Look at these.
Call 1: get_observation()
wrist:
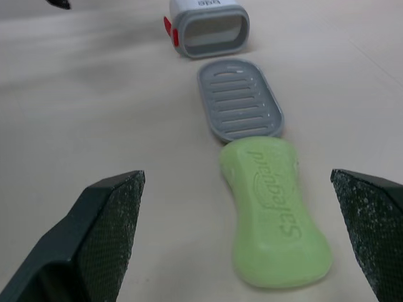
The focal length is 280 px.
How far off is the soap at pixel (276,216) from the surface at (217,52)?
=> 19.7 cm
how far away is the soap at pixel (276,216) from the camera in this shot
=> 14.1 cm
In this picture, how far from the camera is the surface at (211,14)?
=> 25.6 cm
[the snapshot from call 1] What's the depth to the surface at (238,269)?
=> 13.5 cm
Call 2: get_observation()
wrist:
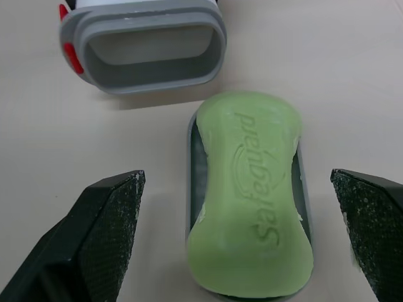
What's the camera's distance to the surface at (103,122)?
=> 14.9 cm
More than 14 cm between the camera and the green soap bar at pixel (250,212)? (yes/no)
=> no
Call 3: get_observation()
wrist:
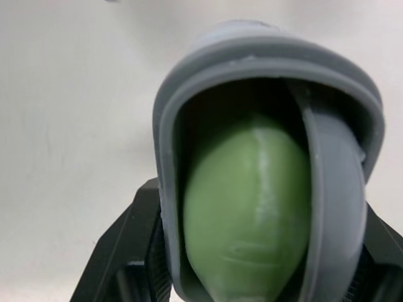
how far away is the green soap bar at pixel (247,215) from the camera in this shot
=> 5.3 cm
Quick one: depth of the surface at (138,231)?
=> 6.1 cm
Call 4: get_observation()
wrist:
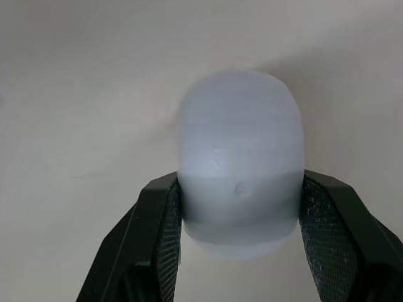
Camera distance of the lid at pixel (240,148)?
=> 7.7 cm
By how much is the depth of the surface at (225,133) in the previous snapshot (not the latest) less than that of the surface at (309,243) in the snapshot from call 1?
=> 7.6 cm
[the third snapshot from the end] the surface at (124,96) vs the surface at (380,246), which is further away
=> the surface at (124,96)
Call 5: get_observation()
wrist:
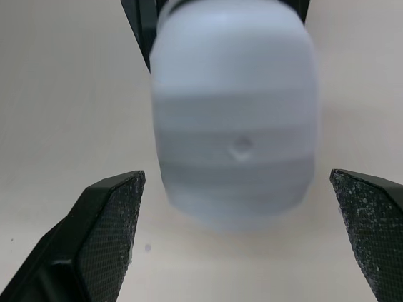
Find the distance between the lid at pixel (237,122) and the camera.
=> 8.3 cm
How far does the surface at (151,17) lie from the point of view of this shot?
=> 10.6 cm
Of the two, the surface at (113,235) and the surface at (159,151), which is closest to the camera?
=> the surface at (113,235)
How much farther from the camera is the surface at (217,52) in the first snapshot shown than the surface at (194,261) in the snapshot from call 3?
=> 22.3 cm
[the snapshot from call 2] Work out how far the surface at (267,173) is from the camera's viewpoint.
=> 10.6 cm
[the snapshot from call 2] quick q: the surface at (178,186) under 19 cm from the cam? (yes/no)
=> yes
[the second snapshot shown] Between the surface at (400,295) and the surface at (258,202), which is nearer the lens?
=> the surface at (400,295)
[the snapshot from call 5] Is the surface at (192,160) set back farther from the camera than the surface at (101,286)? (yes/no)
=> yes
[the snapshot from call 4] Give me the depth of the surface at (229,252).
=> 8.9 cm
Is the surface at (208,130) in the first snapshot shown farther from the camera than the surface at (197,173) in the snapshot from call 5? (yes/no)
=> yes
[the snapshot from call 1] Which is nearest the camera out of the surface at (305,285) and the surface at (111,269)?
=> the surface at (111,269)
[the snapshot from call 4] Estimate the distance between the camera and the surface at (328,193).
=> 7.0 cm
